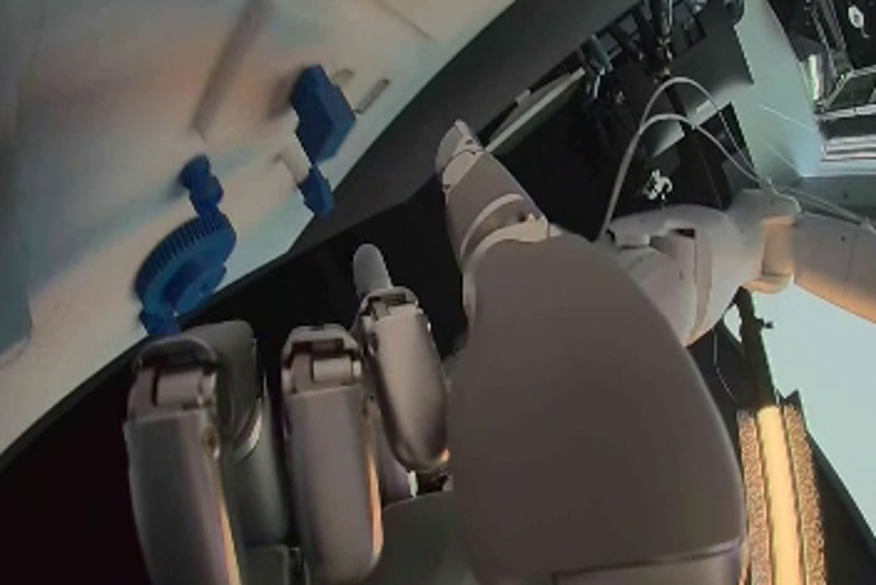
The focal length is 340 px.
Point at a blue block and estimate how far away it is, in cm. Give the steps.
Position in the image: (322, 113)
Edge pixels: (301, 76), (338, 150)
Size in pixels = √((338 − 301)² + (150 − 76)²) = 83 px
Real size ≈ 2.9 cm
Depth = focal length × real size ÷ size in pixels = 340 × 2.9 ÷ 83 = 11.9 cm
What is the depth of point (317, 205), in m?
0.215
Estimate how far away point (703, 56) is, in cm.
102.3
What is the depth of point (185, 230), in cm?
12.9
